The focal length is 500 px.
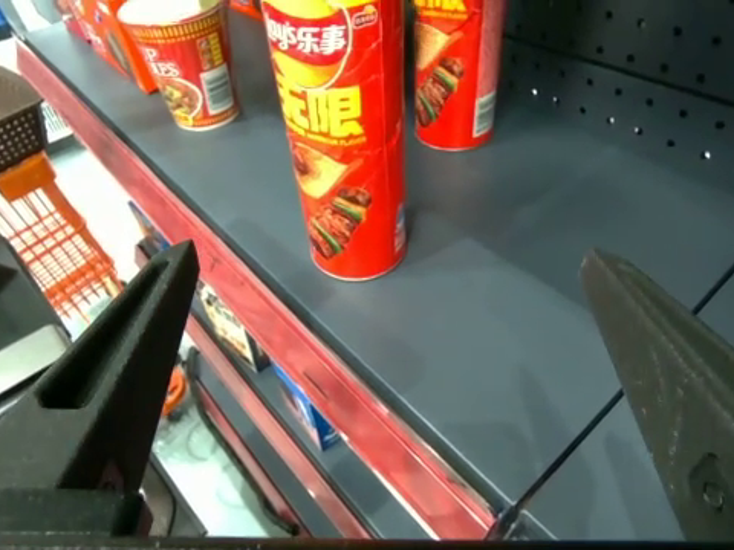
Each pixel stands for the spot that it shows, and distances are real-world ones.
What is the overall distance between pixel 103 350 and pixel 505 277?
11.00 inches

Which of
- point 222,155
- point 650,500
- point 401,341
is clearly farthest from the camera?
point 222,155

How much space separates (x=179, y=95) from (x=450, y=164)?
0.256m

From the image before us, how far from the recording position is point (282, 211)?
0.392 meters

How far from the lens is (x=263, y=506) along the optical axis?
1089 millimetres

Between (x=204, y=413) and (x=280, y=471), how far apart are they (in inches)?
12.96

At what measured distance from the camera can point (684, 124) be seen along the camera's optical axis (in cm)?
36.4

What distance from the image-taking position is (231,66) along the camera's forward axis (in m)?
0.460

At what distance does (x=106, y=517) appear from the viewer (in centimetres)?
6.0

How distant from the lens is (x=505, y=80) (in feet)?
1.543

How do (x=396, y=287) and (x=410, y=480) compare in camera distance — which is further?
(x=396, y=287)

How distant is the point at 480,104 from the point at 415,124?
7.6cm

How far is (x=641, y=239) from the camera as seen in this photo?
13.42 inches

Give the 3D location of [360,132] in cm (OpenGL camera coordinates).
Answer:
(-0.4, 7.1, -25.0)

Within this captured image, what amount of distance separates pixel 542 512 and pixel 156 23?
0.438 metres

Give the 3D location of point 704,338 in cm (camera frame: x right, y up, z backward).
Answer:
(5.9, -1.1, -8.8)

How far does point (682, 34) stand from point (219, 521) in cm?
117.0

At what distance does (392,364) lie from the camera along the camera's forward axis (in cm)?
29.7

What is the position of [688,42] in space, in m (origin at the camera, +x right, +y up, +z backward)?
(0.214, 0.155, -0.336)

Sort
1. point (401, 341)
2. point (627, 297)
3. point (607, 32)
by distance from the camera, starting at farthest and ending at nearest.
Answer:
point (607, 32) > point (401, 341) > point (627, 297)

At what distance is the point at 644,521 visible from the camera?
23.4cm

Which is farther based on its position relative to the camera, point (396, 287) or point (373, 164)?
point (396, 287)

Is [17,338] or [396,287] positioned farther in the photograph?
[17,338]
